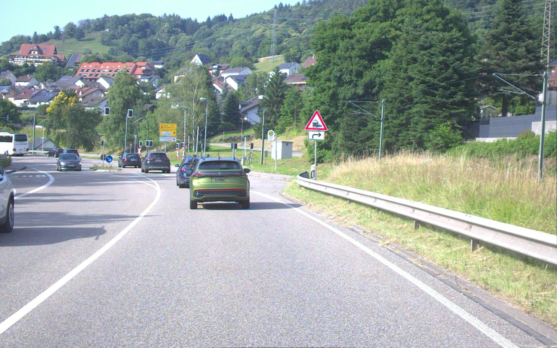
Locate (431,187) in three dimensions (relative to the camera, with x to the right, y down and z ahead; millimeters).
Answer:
(3904, 425, 24995)

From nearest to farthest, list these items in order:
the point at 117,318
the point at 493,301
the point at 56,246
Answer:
the point at 117,318 → the point at 493,301 → the point at 56,246

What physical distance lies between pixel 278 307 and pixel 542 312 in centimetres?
257

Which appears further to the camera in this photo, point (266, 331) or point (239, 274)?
point (239, 274)

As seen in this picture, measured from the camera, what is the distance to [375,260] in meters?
14.6

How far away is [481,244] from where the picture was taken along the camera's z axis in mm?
13472

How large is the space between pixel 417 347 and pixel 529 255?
11.6ft

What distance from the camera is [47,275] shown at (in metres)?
12.6

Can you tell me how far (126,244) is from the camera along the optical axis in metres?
17.0

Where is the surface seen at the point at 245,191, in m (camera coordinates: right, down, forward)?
(-0.84, 0.57, 27.11)

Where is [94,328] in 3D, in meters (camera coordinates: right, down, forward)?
(-1.61, 1.39, 8.80)

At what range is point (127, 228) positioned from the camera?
20799 millimetres

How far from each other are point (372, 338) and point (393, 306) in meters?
1.68

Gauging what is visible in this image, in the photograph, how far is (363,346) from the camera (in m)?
7.91

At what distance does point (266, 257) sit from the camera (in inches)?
582

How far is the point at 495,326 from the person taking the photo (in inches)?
355

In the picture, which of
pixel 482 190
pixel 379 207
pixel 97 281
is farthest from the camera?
pixel 379 207

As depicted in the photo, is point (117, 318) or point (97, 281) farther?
point (97, 281)

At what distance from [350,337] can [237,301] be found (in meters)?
2.25

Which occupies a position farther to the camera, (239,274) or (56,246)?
(56,246)

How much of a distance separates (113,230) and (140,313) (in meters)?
10.5

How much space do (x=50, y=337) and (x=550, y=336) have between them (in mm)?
4218

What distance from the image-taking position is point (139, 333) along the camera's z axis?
8.56 meters
